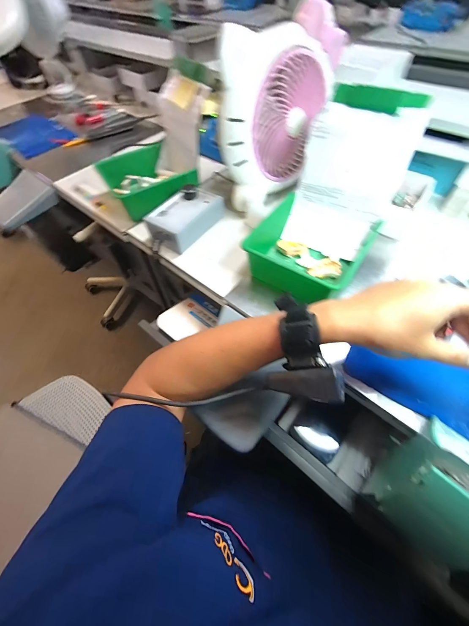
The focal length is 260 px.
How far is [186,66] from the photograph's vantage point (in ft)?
1.473

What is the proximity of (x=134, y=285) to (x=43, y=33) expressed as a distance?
3.034ft

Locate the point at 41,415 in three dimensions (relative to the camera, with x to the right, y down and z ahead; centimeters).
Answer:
(-52.1, 27.8, 70.7)

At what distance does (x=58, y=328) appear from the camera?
1.305 meters

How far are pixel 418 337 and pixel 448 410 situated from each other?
15.5cm

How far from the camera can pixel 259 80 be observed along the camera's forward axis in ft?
1.260

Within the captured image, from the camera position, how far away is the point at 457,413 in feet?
0.997

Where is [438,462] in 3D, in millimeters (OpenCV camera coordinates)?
(181, 133, 233)

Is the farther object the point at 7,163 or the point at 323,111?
the point at 7,163

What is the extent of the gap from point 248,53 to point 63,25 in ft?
3.257

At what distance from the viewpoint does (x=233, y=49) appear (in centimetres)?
36.2

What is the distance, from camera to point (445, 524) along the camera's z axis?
24.4 centimetres

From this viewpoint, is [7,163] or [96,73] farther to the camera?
[96,73]

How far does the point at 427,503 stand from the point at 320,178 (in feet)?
1.447

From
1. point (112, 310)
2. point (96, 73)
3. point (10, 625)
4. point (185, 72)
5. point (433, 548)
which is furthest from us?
point (112, 310)

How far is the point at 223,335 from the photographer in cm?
28.1

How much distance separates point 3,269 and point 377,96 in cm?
211.7

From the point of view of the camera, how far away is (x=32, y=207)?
626mm

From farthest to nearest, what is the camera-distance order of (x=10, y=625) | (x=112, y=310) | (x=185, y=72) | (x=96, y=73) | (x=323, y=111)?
(x=112, y=310) > (x=96, y=73) > (x=185, y=72) > (x=323, y=111) > (x=10, y=625)

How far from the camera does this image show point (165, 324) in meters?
0.499

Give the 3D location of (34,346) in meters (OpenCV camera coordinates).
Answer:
(-0.959, 0.159, 1.252)

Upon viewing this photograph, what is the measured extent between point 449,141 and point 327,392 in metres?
0.519

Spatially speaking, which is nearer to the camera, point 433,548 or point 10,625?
point 10,625
